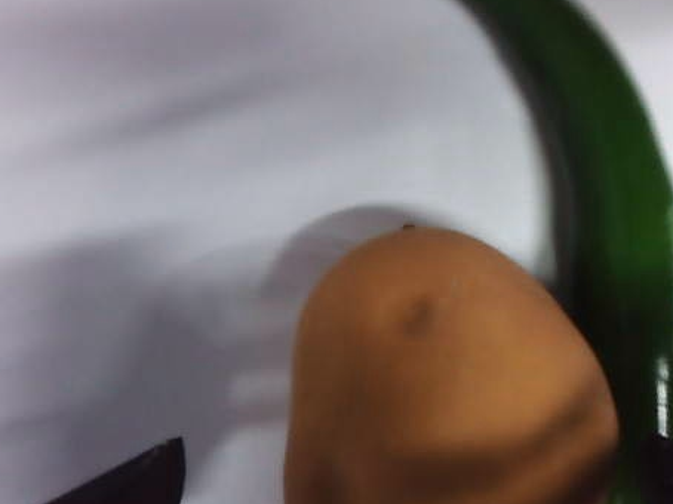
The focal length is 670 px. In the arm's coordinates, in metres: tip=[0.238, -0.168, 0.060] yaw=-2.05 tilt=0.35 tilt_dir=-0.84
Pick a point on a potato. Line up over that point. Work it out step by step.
Potato: pixel (448, 457)
Spot straight below the gripper: (414, 458)
Error right in the picture ≈ 0.004 m
Error up in the picture ≈ 0.004 m
Picture right, in the arm's axes = (cos(yaw), sin(yaw)) = (cos(-2.05), sin(-2.05)) = (-0.461, -0.887)
Picture up, in the arm's axes = (-sin(yaw), cos(yaw)) = (0.887, -0.461)
Move = error right × picture right + error up × picture up = 0.004 × (-0.461, -0.887) + 0.004 × (0.887, -0.461) = (0.002, -0.005) m
Target = tip + move = (0.238, -0.168) + (0.002, -0.005) = (0.240, -0.173) m
Distance to move = √(0.002² + (-0.005)²) = 0.005 m
Lined up before the move (within 0.02 m)? 0.005 < 0.02, so yes
